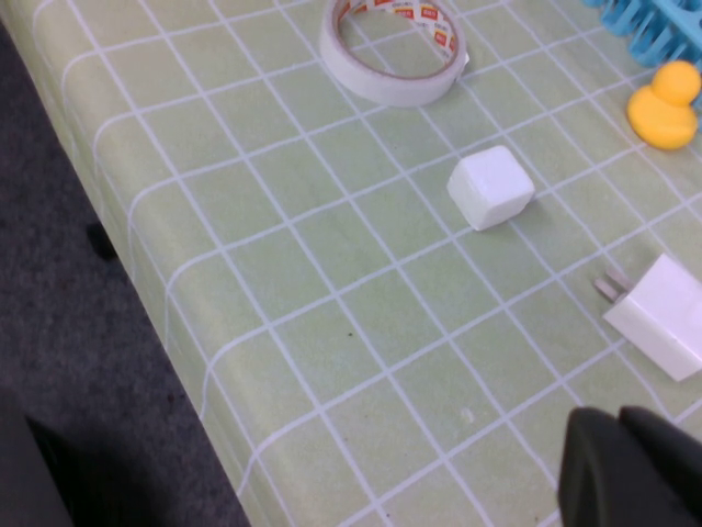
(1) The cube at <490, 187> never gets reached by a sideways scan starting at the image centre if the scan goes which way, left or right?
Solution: left
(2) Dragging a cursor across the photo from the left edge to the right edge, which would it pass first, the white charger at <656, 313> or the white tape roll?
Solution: the white tape roll
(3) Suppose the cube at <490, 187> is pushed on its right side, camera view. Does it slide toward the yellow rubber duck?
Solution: no
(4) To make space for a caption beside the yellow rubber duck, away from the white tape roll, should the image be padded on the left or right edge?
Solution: right
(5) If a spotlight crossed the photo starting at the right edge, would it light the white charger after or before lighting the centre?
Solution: before
